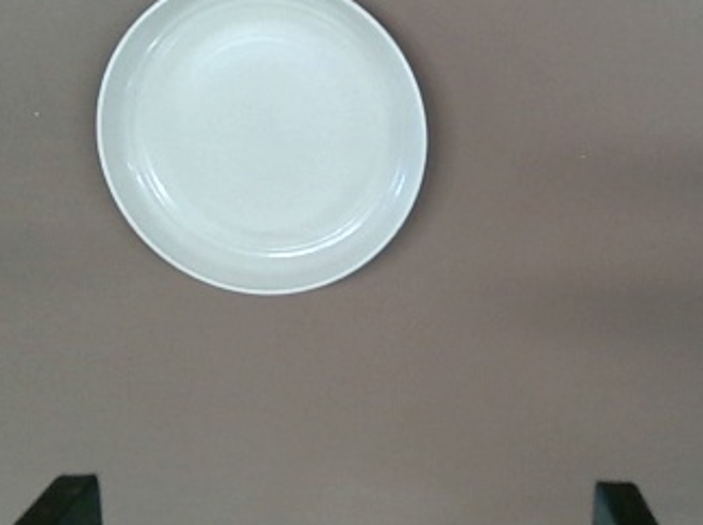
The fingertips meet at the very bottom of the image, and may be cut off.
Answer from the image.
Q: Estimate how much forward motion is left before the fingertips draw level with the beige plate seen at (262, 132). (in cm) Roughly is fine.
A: 37
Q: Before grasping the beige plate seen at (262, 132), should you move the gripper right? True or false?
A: False
